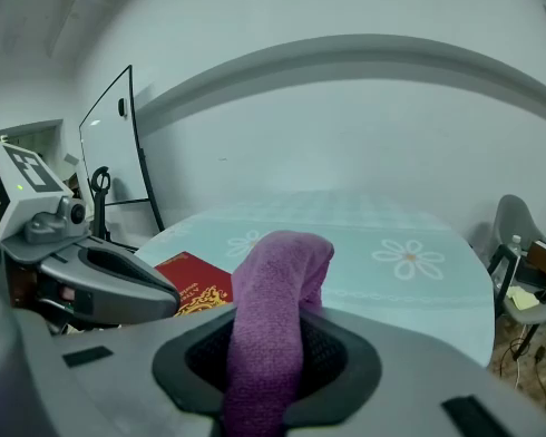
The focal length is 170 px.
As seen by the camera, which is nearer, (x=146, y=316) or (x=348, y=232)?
(x=146, y=316)

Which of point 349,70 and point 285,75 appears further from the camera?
point 285,75

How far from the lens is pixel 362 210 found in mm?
546

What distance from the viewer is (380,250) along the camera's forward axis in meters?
0.330

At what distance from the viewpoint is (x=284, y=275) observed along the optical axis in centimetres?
8.8

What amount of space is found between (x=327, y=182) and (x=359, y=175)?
170 millimetres

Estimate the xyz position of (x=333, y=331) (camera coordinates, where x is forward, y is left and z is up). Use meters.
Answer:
(0.064, -0.027, -0.050)

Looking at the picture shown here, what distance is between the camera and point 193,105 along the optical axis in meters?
0.881

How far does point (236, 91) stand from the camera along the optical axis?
0.789 metres

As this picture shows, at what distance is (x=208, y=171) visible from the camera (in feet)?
3.375

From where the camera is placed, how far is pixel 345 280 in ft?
0.888

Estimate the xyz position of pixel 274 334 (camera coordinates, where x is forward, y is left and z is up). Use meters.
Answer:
(0.062, -0.001, -0.048)

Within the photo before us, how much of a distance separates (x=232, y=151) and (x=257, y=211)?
0.485 meters

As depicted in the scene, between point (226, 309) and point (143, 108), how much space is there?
1424 millimetres

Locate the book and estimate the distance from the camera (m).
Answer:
(195, 280), 0.244 m

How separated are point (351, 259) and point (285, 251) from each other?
0.277m

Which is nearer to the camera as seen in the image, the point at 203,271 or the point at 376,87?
the point at 203,271

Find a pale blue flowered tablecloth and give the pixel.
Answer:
(407, 249)

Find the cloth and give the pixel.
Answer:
[274,316]

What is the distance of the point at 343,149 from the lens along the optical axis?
76.4cm

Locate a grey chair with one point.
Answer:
(518, 217)
